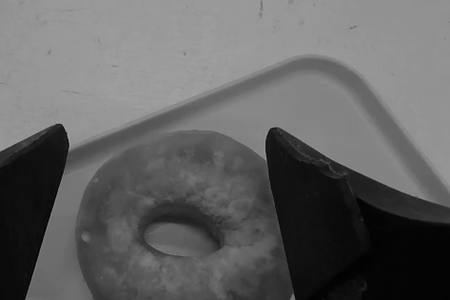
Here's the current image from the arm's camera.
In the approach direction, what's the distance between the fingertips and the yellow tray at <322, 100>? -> About 55 millimeters
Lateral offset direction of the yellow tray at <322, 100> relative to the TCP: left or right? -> Right
